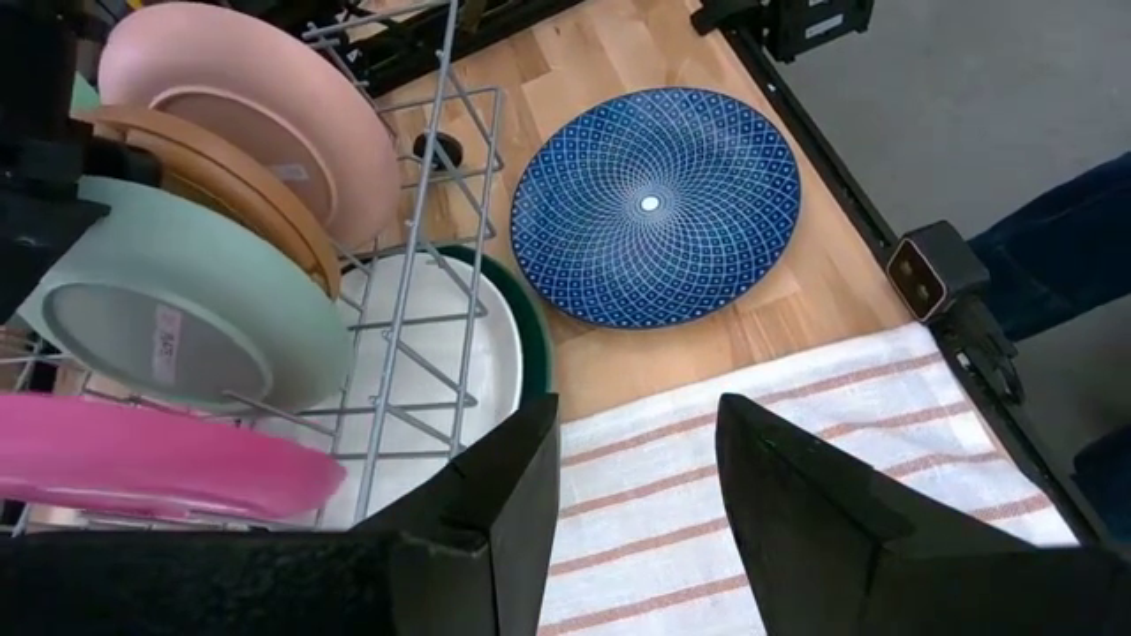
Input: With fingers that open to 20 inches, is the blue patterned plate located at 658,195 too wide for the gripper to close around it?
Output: Nope
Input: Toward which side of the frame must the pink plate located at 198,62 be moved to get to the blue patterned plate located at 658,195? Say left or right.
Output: Right
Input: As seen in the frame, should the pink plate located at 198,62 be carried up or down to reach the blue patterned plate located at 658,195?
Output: Down
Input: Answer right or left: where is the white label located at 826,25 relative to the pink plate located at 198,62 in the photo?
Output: Right
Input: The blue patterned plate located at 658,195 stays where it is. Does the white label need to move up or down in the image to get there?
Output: Down
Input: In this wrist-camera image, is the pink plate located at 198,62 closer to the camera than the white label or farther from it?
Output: Closer
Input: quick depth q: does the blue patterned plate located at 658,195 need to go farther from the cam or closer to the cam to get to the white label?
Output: Farther
